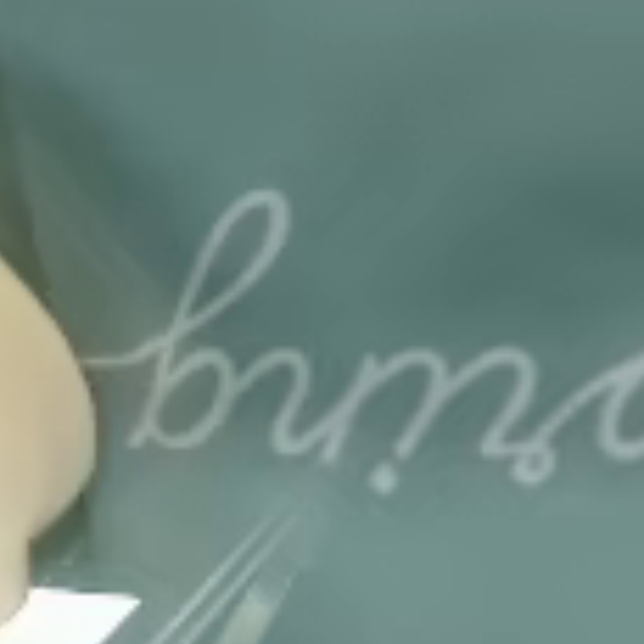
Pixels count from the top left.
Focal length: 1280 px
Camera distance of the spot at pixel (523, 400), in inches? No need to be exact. 7 inches
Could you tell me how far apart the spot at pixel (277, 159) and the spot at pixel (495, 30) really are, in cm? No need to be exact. 3 centimeters
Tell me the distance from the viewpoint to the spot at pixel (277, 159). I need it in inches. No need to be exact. 7 inches
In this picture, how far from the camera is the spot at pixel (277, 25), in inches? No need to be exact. 7 inches
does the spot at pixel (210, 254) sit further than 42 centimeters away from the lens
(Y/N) N
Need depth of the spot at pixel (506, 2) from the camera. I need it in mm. 157 millimeters
